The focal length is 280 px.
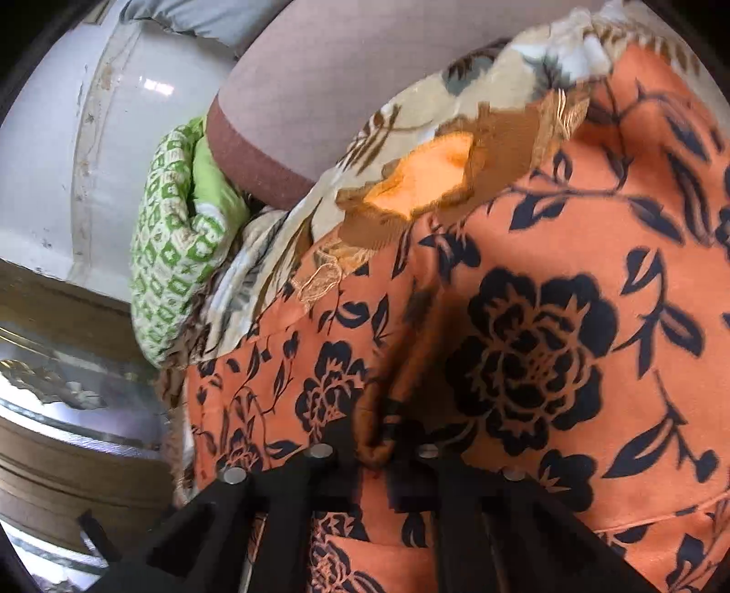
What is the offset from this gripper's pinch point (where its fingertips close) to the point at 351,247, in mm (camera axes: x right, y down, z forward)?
(-13, -86, 55)

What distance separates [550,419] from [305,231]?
0.260 m

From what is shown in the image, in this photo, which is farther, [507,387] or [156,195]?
[156,195]

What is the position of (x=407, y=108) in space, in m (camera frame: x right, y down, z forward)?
(0.036, -0.197, 0.203)

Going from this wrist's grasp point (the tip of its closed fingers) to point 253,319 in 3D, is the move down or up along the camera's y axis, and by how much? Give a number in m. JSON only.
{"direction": "up", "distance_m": 0.038}

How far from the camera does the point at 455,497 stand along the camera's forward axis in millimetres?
63

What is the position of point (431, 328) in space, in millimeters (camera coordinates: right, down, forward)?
(27, 3, 120)

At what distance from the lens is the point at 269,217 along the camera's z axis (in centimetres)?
38.2

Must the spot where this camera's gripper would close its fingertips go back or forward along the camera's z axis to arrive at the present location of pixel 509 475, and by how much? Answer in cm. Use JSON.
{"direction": "back", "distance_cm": 6.1}

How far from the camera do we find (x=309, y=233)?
26.2 cm

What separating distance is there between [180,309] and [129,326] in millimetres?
763

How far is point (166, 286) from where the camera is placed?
369mm

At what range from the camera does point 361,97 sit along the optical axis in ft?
0.806

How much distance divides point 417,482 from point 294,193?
378mm

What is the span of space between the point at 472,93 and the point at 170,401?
732mm

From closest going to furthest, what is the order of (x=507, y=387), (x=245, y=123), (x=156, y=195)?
(x=507, y=387), (x=245, y=123), (x=156, y=195)

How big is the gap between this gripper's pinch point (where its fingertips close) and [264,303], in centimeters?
21.2

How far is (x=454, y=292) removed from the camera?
0.390ft

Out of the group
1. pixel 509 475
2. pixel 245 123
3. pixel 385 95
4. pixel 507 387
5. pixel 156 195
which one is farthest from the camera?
pixel 156 195

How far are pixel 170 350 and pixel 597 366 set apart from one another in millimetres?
649

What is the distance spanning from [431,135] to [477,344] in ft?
0.516

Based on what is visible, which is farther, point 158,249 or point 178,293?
point 178,293

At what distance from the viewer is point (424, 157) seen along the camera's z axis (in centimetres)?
15.0

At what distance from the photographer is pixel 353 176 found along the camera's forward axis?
0.768 ft

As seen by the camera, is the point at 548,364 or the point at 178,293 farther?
the point at 178,293

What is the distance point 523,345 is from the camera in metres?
0.095

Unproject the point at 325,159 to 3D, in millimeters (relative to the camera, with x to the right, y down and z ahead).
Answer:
(-56, -206, 313)
